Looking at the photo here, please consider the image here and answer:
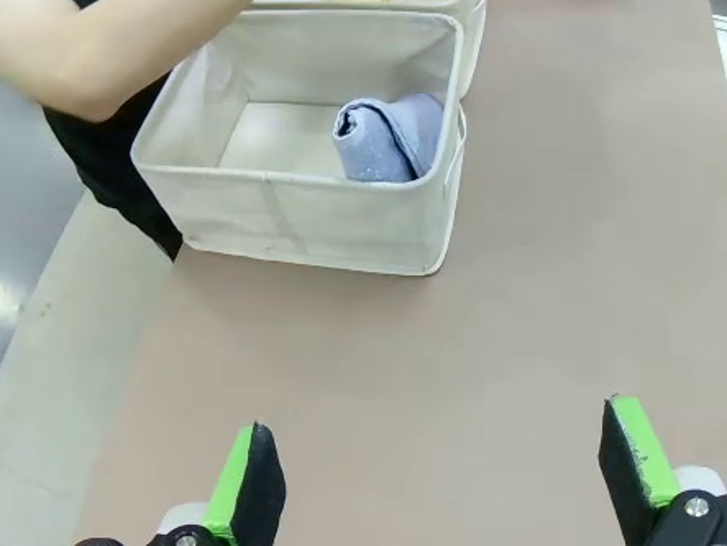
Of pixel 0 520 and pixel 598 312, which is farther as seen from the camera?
pixel 0 520

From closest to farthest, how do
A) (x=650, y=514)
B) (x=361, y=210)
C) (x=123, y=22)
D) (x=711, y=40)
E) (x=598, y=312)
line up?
(x=650, y=514) → (x=123, y=22) → (x=361, y=210) → (x=598, y=312) → (x=711, y=40)

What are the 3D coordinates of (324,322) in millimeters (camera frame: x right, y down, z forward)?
(-37, 47, 563)

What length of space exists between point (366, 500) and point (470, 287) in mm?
219

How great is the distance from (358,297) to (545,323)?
0.586 feet

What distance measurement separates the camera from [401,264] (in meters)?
0.557

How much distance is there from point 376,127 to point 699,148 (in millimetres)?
388

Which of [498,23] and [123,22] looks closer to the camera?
[123,22]

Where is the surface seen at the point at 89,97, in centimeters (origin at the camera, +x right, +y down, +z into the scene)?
(-21.4, -13.5, 41.6)

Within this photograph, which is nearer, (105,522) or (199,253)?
(105,522)

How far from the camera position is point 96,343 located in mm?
1578

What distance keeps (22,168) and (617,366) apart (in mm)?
2225

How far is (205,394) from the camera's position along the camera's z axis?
0.544 m

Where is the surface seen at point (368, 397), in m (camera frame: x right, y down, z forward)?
(0.004, 0.111, 0.524)

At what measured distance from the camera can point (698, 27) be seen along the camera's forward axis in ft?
2.252

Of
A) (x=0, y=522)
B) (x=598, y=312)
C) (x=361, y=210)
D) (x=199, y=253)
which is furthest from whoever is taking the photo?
(x=0, y=522)

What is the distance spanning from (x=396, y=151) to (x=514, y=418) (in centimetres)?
25.5

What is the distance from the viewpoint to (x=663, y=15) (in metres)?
0.701

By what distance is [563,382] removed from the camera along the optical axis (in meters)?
0.503

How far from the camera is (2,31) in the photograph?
38.6 cm

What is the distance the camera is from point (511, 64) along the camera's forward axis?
0.684 metres

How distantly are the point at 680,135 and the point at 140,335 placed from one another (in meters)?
1.415

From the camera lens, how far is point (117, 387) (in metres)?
1.502
